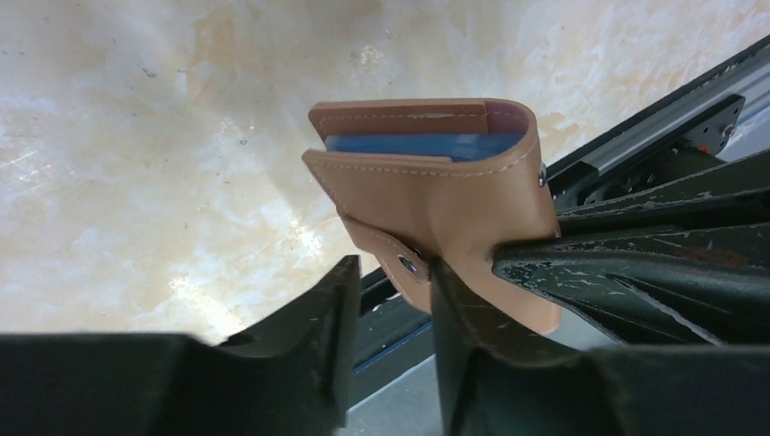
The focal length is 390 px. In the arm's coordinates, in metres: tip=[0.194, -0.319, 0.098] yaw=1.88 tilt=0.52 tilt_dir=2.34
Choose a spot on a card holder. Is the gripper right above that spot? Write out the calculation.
Card holder: pixel (426, 206)
Where the gripper would land: (391, 269)
Offset right in the image ~ 0.003 m
Offset up in the image ~ 0.038 m
Image right, in the arm's axes = (cos(yaw), sin(yaw)) = (cos(1.88), sin(1.88)) = (-0.304, 0.953)
Image up, in the arm's axes = (-sin(yaw), cos(yaw)) = (-0.953, -0.304)
Move = offset right * image right + offset up * image up = 0.003 * (-0.304, 0.953) + 0.038 * (-0.953, -0.304) = (-0.037, -0.009) m
Target = tip + move = (0.194, -0.319) + (-0.037, -0.009) = (0.157, -0.328) m
Length of the move = sqrt((-0.037)**2 + (-0.009)**2) = 0.038 m
Lined up (within 0.02 m)? 0.038 >= 0.02, so no
